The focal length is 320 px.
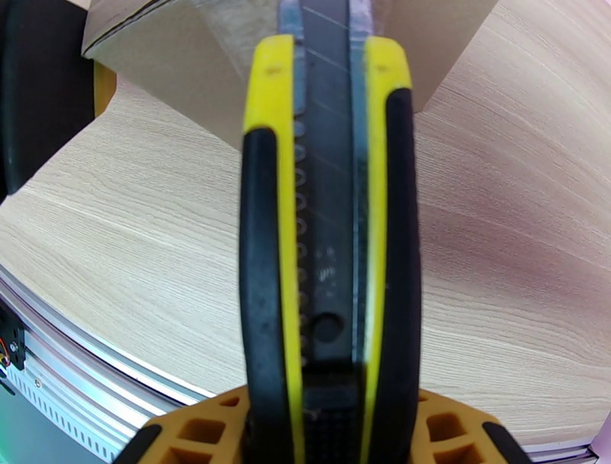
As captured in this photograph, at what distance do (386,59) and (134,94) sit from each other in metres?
0.247

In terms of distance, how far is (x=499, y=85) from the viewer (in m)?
0.215

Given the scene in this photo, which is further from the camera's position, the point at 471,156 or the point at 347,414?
the point at 471,156

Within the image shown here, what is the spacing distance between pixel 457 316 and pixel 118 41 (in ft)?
0.838

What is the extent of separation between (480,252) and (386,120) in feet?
0.671

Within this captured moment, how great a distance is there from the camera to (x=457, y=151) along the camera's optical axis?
0.217 metres

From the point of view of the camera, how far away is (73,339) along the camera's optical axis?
22.2cm

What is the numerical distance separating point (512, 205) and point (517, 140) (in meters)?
0.057

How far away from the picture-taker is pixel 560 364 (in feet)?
0.738

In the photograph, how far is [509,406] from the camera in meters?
0.226

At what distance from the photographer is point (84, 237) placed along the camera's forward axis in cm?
21.8

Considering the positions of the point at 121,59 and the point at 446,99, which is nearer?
the point at 121,59

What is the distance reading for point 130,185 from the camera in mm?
216

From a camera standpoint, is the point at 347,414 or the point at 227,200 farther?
the point at 227,200

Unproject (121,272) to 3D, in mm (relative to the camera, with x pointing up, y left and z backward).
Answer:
(-25, 154, -219)

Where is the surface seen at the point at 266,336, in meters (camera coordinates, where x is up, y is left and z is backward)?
(-0.016, 0.008, -0.051)

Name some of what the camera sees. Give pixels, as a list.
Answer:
- express box (169, 68)

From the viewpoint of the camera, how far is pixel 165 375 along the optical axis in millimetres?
223
